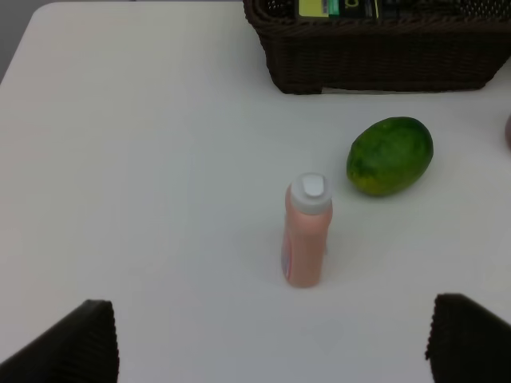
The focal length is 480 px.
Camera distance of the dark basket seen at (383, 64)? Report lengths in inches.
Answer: I'd say 19.6 inches.
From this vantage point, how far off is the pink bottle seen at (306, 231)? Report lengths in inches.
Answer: 13.0 inches from the camera.
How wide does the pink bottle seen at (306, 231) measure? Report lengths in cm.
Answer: Around 3.1 centimetres across.
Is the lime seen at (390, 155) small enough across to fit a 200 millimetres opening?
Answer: yes
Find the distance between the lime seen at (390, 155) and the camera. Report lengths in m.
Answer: It's about 0.409 metres away.
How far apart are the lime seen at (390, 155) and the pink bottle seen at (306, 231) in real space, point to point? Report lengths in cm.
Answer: It's about 12.5 centimetres.
